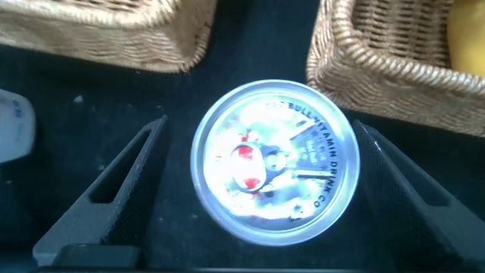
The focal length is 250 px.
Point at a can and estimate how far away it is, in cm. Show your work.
Position in the image: (275, 159)
Edge pixels: (191, 162), (359, 162)
Apparent size = 359 - 191 = 168 px
Physical size: about 6.0 cm
Distance from the camera = focal length * physical size / apparent size = 250 * 6.0 / 168 = 8.9 cm
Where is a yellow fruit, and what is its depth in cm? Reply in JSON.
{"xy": [467, 12], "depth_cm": 14.0}
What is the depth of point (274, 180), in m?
0.09
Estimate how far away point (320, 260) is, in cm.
16.5
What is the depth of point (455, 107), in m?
0.13
